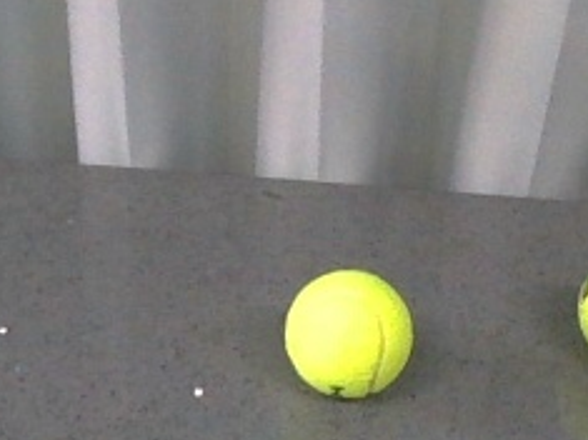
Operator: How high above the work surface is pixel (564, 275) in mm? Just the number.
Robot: 0
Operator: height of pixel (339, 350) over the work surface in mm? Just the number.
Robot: 41
